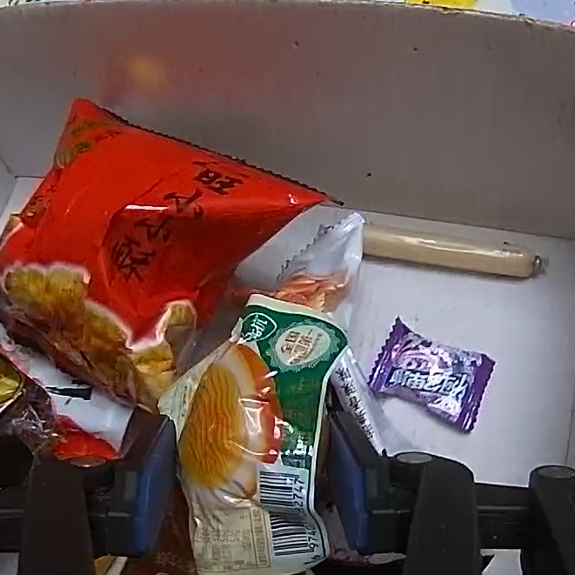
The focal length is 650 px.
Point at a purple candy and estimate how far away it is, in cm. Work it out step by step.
Position in the image: (447, 379)
Edges: (420, 404), (445, 345)
Size in the image = √((445 - 420)² + (404 - 345)²) = 64 px
True size ≈ 2.4 cm
Depth = focal length · true size / size in the image = 650 · 2.4 / 64 = 24.4 cm
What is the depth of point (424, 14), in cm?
17.3
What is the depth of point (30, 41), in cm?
22.4
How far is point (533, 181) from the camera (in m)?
0.221
